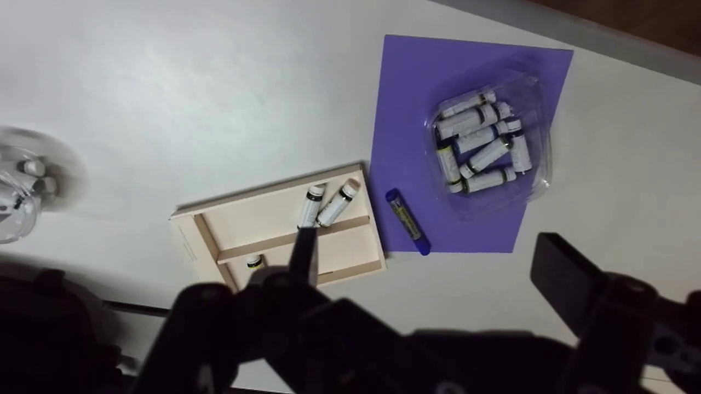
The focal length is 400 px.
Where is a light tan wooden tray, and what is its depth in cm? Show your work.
Pixel: (242, 225)
Edges: (186, 261), (373, 216)
Span in pixels = sqrt((373 - 186)^2 + (261 - 216)^2) = 192 px
Actual span: about 29.0 cm
Distance from the camera = focal length * actual span / span in pixels = 400 * 29.0 / 192 = 60.4 cm
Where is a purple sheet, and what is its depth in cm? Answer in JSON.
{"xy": [427, 63], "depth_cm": 53.0}
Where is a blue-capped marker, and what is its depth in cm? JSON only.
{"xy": [392, 197], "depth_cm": 59.8}
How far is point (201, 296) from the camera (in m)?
0.10
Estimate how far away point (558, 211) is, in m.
0.66
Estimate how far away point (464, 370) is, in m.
0.08
